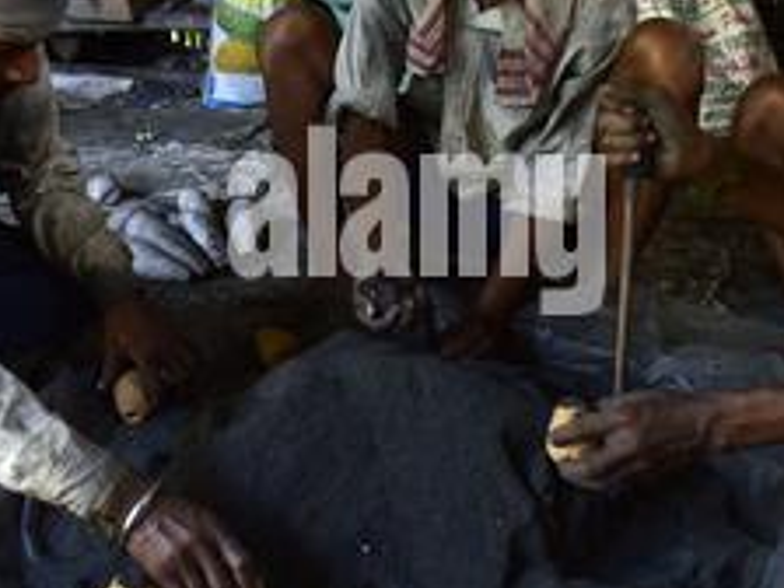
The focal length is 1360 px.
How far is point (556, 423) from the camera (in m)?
1.691
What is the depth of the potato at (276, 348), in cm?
227.1
